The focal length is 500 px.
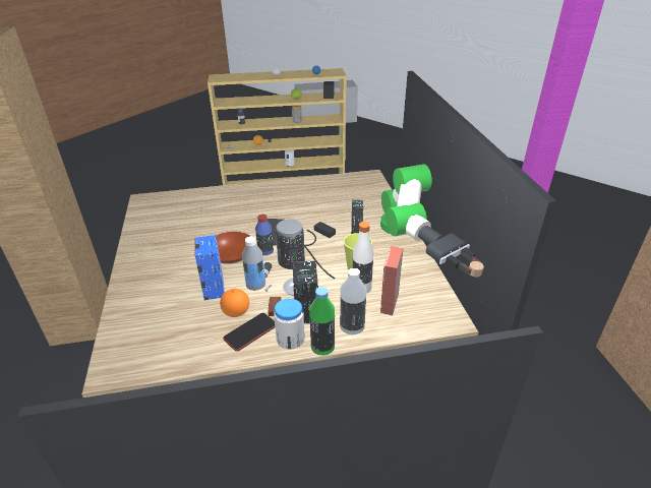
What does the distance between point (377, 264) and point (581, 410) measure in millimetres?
1228

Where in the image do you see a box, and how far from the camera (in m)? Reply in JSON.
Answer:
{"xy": [305, 285], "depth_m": 1.298}

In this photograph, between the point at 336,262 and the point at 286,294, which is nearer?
the point at 286,294

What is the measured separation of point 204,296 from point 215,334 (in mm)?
150

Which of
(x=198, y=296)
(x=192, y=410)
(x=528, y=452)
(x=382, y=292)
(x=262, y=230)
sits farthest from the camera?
(x=528, y=452)

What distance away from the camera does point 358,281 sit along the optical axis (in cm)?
126.8

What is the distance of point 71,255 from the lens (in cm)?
219.4

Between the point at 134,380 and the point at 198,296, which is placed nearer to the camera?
the point at 134,380

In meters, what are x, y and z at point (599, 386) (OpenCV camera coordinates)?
(1.216, 0.634, 2.197)

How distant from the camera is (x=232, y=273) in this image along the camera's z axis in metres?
1.56

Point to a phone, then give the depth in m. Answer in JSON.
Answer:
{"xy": [249, 331], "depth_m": 1.349}

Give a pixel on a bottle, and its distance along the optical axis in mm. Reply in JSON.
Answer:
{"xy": [364, 255], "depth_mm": 1396}

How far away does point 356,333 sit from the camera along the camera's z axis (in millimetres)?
1347

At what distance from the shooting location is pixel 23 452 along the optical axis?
6.457ft

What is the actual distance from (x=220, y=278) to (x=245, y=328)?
0.571ft

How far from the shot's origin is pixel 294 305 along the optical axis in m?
1.27

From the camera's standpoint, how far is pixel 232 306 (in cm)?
135.9

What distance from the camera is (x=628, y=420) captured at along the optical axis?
2.06m

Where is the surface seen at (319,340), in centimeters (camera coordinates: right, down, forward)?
(-1.4, 24.4, 125.6)

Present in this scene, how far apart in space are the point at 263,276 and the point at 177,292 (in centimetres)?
26.6
